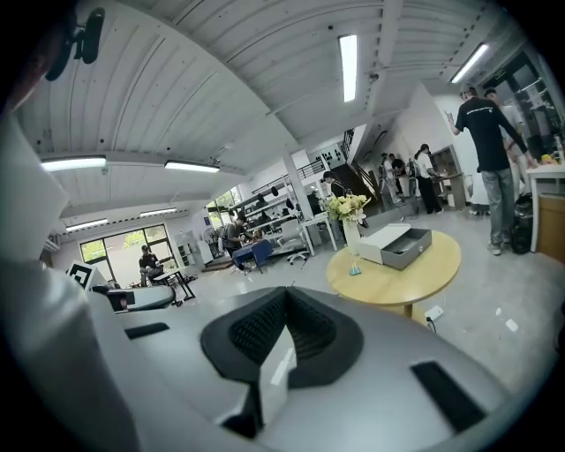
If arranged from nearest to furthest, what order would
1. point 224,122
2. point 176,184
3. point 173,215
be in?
point 224,122 < point 176,184 < point 173,215

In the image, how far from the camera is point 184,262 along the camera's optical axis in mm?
4406

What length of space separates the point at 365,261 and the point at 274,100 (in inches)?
98.18

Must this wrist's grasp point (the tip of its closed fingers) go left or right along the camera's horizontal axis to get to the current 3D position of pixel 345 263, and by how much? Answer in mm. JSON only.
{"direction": "right", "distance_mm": 287}

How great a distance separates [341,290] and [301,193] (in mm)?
3195

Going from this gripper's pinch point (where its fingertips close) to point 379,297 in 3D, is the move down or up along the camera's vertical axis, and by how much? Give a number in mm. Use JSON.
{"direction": "down", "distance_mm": 162}

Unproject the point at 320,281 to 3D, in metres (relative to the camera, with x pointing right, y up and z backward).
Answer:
(0.473, -0.817, -1.713)

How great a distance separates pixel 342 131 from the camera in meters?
2.771

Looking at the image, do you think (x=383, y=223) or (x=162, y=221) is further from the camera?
(x=162, y=221)

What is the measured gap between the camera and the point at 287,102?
1651mm

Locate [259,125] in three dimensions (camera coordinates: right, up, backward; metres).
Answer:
(-0.531, 1.859, -2.205)

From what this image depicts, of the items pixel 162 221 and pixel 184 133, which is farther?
pixel 162 221

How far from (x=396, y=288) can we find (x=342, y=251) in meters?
0.437

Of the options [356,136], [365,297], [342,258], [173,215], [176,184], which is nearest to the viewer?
[365,297]

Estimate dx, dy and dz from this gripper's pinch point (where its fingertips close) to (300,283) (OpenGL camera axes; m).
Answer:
(0.212, -0.851, -1.725)

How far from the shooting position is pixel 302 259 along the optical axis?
111.00 inches

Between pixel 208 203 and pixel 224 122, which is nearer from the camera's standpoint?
pixel 224 122

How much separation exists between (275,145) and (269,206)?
161.5 centimetres

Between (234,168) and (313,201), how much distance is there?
100.49 inches

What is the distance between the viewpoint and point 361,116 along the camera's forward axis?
97.52 inches

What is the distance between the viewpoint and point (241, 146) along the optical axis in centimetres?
267.8

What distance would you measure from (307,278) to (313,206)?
242.1 cm

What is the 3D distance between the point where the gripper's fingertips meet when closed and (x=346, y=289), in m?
0.410

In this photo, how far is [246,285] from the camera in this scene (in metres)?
2.374

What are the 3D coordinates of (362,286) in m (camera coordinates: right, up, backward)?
(0.253, -0.215, -0.383)

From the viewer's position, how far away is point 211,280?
11.207ft

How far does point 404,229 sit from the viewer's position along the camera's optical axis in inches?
18.82
